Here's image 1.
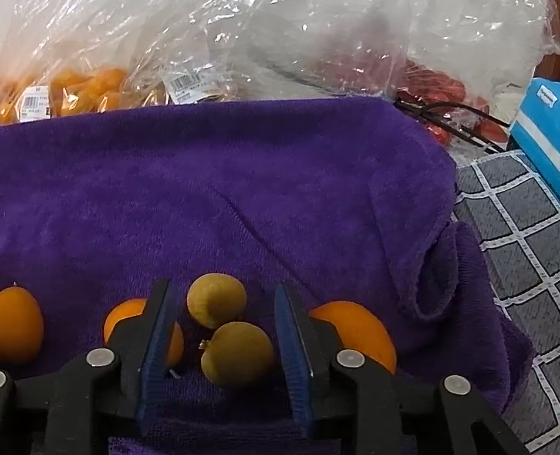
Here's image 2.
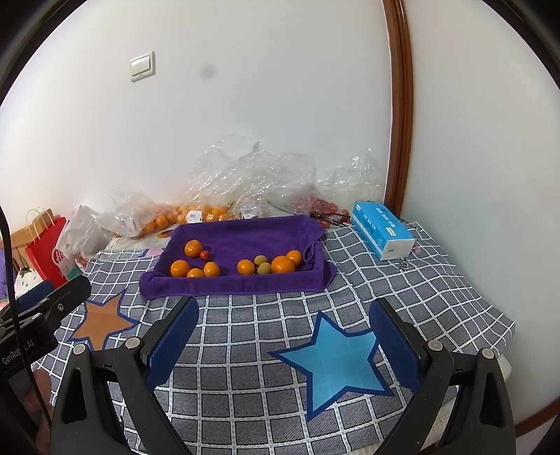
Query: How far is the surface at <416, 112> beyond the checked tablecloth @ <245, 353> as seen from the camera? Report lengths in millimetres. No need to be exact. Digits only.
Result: 231
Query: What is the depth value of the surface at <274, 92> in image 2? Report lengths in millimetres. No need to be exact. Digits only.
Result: 510
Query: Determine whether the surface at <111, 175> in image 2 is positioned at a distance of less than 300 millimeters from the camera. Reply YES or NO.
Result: NO.
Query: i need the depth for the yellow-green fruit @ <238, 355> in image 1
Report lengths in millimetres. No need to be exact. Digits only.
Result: 127
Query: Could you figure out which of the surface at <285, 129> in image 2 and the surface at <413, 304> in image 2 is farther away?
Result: surface at <285, 129> in image 2
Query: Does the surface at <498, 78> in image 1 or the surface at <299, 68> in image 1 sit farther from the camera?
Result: surface at <498, 78> in image 1
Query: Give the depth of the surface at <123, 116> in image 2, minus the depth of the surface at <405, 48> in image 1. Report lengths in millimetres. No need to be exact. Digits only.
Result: 219
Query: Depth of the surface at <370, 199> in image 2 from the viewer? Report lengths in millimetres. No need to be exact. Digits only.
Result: 614
